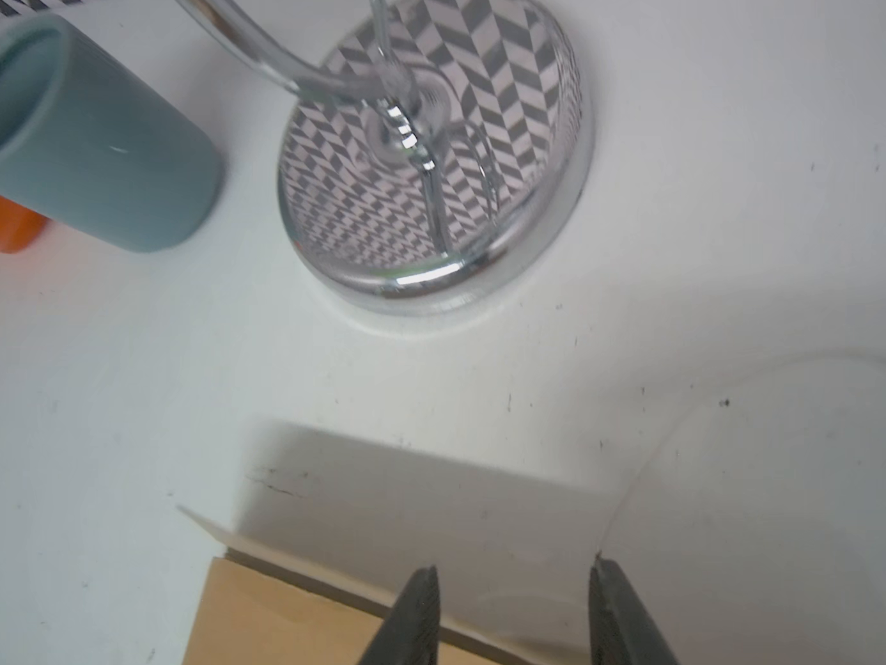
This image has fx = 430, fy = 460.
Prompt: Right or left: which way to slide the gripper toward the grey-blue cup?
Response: Left

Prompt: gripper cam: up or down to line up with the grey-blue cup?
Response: Up

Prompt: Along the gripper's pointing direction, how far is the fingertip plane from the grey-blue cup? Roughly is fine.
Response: Approximately 13 centimetres

